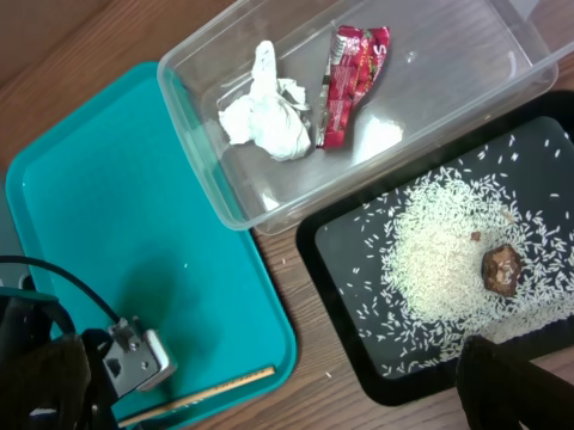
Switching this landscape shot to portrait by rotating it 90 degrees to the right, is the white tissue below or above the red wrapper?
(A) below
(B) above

B

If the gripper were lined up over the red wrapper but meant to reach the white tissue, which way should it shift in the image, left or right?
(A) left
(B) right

A

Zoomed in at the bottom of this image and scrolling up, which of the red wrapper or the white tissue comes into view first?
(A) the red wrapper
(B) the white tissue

B

